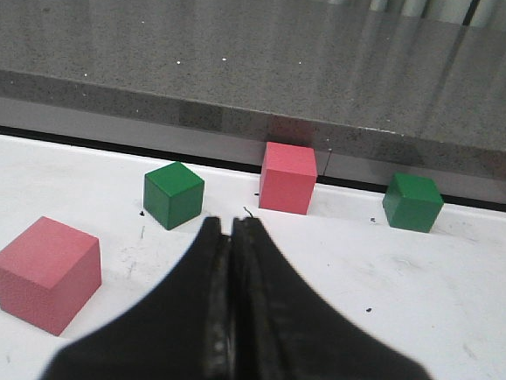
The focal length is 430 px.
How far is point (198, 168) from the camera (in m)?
0.567
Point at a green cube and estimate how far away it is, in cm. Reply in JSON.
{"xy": [172, 195], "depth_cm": 44.3}
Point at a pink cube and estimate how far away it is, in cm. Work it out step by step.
Pixel: (46, 275)
Edge pixels: (11, 242), (85, 302)
Apparent span = √((85 − 11)² + (302 − 242)²) = 95 px
True span ≈ 7.9 cm
Distance from the camera = focal length × true span ÷ apparent span = 430 × 7.9 ÷ 95 = 35.8 cm
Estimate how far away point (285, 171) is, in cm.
48.7
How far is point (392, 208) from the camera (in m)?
0.521
